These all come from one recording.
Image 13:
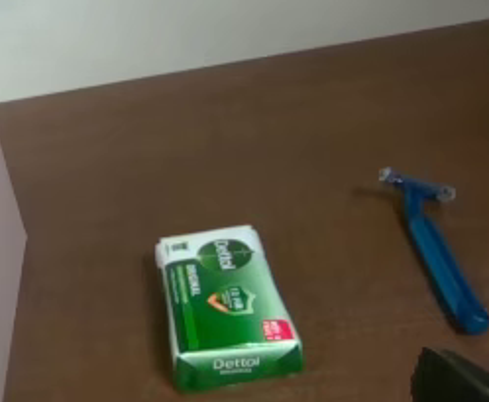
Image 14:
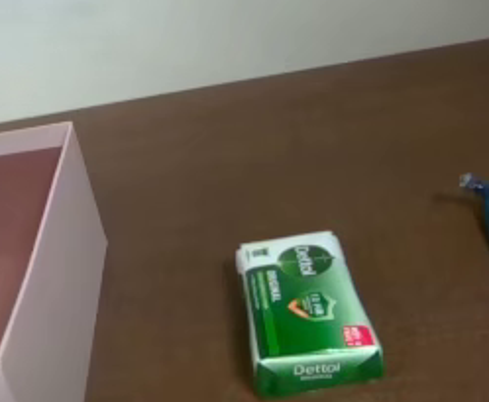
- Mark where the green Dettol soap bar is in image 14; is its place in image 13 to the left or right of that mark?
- left
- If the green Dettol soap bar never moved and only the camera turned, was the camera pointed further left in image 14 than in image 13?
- yes
